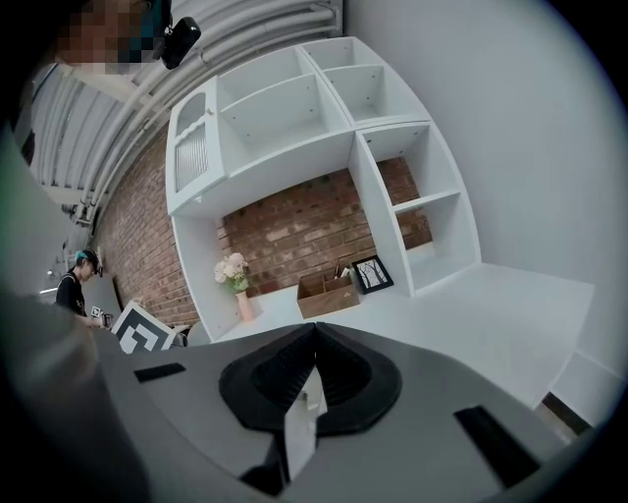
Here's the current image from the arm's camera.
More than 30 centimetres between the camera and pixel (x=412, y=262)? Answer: Yes.
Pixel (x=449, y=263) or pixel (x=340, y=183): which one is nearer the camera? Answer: pixel (x=449, y=263)
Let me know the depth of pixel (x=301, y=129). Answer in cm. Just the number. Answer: 59.7
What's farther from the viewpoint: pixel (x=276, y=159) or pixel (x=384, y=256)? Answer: pixel (x=384, y=256)
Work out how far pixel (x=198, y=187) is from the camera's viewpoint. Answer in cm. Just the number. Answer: 38.8
